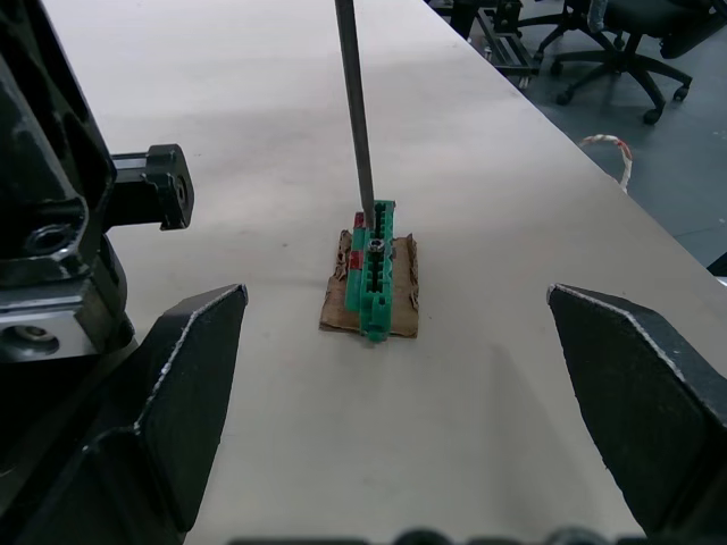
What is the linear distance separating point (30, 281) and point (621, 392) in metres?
0.09

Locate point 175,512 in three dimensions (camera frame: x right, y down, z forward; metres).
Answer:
(-0.028, 0.035, 0.064)

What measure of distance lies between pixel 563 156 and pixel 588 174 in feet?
0.05

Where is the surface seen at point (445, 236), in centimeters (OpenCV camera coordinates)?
(2.8, -1.2, 15.9)

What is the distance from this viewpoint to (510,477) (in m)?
0.10

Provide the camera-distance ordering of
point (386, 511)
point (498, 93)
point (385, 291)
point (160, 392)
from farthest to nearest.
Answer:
point (498, 93) > point (385, 291) > point (386, 511) > point (160, 392)

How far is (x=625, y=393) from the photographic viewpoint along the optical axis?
0.239 ft

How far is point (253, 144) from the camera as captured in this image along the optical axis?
0.676 feet

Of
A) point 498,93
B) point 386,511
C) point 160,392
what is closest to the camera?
point 160,392

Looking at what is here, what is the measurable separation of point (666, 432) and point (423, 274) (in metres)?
0.09

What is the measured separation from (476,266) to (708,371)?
3.47 inches

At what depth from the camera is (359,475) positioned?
101 mm

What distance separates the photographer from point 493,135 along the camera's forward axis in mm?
212

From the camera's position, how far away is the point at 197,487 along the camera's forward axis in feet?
0.23

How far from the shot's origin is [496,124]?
0.721ft

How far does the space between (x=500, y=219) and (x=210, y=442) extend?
0.420 feet

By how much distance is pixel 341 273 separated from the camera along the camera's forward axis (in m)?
0.14

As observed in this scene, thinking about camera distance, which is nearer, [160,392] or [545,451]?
[160,392]

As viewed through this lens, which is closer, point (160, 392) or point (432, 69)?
point (160, 392)

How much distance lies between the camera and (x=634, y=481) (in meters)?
0.07

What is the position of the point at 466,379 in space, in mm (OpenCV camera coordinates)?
(27, 29, 118)

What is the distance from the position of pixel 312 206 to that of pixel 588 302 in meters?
0.11

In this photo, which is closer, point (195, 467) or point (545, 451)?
point (195, 467)
